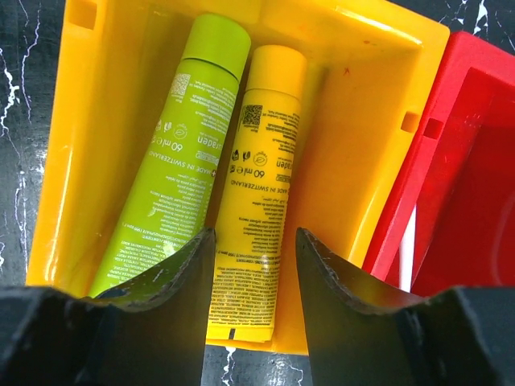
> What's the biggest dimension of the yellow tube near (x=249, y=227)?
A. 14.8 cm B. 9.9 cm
A
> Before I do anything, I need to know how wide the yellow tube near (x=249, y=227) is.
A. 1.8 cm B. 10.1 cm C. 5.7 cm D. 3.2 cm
D
